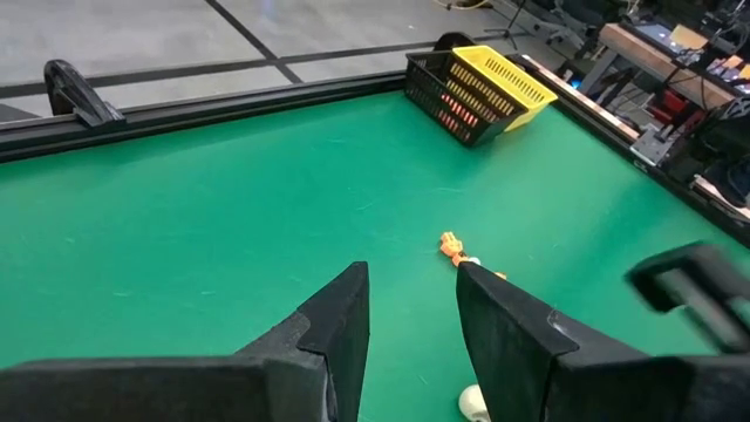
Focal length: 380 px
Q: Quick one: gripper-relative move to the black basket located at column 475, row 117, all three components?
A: Move 10.8 centimetres right, 0.8 centimetres up and 38.6 centimetres forward.
